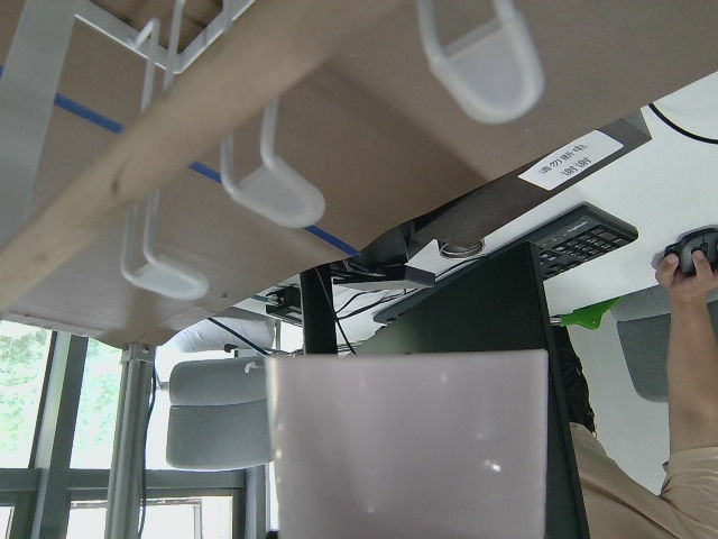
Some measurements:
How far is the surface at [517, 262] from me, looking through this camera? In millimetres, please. Roughly 470 mm.
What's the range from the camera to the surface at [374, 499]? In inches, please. Roughly 4.7 in.
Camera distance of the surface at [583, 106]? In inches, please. Roughly 14.0 in.
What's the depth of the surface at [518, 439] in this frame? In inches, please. Roughly 4.7 in.
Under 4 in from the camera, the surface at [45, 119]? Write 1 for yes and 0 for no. 0
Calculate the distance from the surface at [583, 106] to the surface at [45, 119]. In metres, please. Roughly 0.320 m.
